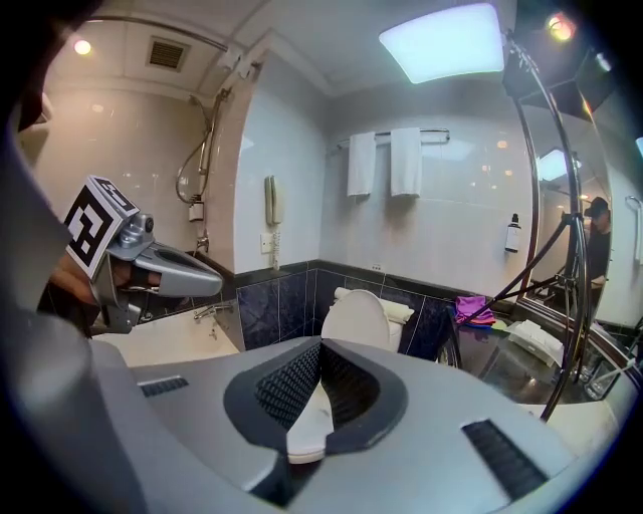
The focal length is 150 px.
1. Any idea how far the spot at pixel x=239, y=232 is from the spot at pixel x=428, y=194, in mm?
870 millimetres
2. Tell me how far into the scene the spot at pixel x=260, y=148 sits, measured from the camera. (Unit: mm)
545 millimetres
3. How far away from the viewer does the spot at pixel x=447, y=209 sit, in mm?
562 millimetres
4. Please identify which of the spot at pixel x=428, y=194 and the spot at pixel x=316, y=348 is nearest the camera.
the spot at pixel x=316, y=348
